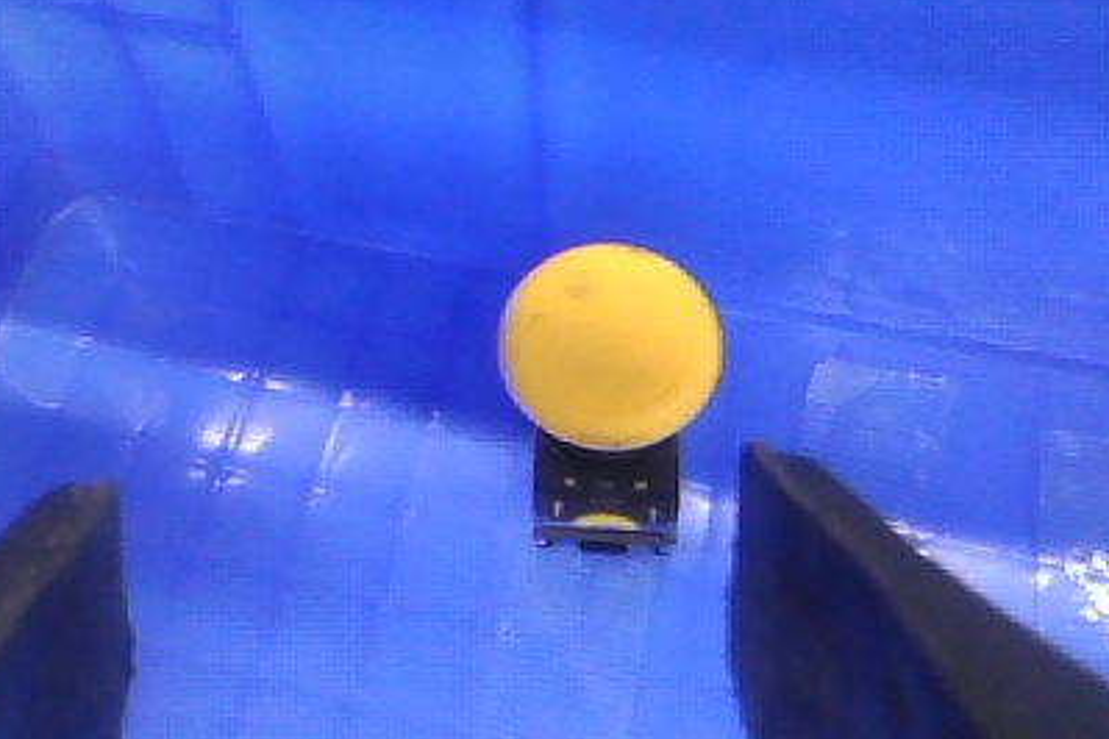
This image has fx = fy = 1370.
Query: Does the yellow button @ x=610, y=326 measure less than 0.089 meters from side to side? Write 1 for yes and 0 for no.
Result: 1
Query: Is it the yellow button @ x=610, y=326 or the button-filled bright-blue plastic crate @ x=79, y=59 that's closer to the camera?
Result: yellow button
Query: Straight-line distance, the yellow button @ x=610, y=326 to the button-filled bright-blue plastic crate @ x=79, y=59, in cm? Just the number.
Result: 13.8
